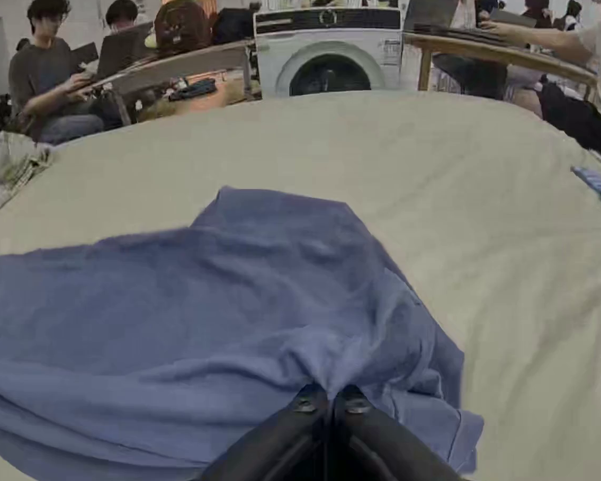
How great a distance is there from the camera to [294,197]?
13.50 inches

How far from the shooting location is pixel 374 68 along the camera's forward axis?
3.568 ft

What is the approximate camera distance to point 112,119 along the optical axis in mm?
1472

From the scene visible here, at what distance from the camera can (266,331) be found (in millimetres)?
238

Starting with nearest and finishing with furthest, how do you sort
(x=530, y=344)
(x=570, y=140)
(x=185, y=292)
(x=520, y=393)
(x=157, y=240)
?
1. (x=520, y=393)
2. (x=530, y=344)
3. (x=185, y=292)
4. (x=157, y=240)
5. (x=570, y=140)

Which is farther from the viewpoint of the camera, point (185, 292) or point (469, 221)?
point (469, 221)

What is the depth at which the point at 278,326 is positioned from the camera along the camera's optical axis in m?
0.241

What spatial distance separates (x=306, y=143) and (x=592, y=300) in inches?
19.35

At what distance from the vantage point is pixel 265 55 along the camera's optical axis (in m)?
1.074

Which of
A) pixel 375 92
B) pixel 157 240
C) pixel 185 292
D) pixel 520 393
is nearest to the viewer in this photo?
pixel 520 393

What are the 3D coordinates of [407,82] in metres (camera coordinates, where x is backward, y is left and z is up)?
(-1.128, -0.443, 0.686)

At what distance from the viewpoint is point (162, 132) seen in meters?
0.726

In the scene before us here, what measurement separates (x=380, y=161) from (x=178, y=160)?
0.375 meters

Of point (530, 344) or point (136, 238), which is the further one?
point (136, 238)

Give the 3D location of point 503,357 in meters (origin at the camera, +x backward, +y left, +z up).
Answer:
(-0.194, -0.164, -0.094)

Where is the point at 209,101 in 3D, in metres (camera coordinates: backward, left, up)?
(-1.501, 0.503, 0.757)

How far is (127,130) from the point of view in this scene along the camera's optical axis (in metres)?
0.820

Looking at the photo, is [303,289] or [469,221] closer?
[303,289]

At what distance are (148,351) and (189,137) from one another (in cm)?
53.9

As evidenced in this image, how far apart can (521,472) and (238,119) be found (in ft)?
2.616

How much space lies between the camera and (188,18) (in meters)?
0.998

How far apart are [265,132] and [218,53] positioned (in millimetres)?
805

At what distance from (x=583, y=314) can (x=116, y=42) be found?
1.787 metres
